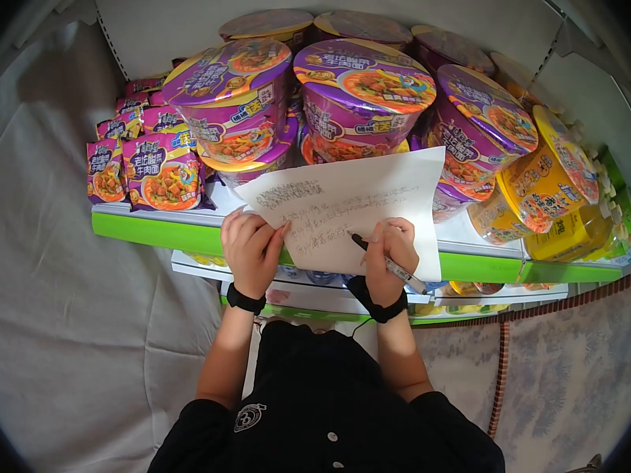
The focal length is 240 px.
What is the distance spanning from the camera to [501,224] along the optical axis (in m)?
0.285

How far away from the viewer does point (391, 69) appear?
0.181 m

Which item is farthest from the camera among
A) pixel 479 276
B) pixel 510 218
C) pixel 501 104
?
pixel 479 276

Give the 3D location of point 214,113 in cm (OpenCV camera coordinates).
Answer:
(-8.7, -10.7, 17.7)

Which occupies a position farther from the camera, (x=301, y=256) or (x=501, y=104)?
(x=301, y=256)

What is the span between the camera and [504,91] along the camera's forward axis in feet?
0.620

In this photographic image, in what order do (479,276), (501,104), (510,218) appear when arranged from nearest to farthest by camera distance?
1. (501,104)
2. (510,218)
3. (479,276)

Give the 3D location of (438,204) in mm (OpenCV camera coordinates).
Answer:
(163, -42, 288)

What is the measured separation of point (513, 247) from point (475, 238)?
10.6 cm

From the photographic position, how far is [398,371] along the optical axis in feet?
1.091

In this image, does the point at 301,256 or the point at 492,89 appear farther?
the point at 301,256

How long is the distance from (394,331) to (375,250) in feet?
0.484

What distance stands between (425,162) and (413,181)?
4.4cm

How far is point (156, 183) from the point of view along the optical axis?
302 millimetres

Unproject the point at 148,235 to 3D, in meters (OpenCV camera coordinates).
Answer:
(-0.416, -0.001, 0.499)

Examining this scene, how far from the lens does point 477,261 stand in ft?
1.103

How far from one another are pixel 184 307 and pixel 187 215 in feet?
2.215

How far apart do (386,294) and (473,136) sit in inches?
8.43

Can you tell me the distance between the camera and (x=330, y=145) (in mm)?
223

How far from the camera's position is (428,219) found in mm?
315

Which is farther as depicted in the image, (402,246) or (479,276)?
(479,276)

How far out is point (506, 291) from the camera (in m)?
0.697

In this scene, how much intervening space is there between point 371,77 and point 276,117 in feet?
0.334
